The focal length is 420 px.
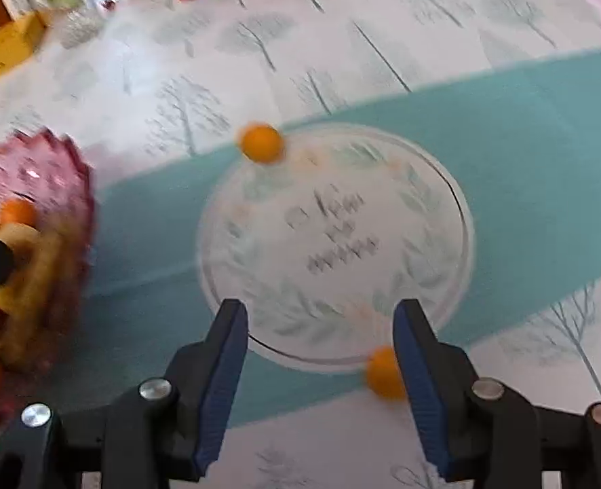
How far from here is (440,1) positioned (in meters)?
0.43

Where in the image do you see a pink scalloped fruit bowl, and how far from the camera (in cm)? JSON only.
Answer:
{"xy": [47, 162], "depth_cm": 30.9}

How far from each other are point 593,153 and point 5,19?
0.97 metres

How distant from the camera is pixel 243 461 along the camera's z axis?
0.758 feet

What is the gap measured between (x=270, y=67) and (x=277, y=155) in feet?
0.44

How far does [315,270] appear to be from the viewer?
28.7 centimetres

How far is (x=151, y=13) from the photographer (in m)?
0.51

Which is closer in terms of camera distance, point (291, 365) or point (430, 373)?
point (430, 373)

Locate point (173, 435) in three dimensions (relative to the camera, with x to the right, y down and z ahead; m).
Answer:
(-0.026, 0.039, 0.075)

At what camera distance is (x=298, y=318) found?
0.27 m

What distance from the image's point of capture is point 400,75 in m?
0.37

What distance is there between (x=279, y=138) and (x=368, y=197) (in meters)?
0.09

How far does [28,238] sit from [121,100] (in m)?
0.22

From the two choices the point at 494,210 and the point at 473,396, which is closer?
the point at 473,396

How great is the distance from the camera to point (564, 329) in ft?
0.78

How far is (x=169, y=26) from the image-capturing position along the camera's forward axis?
48.1 cm

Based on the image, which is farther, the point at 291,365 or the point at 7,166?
the point at 7,166

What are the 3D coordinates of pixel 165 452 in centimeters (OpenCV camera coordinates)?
(-2.6, 4.1, 7.0)
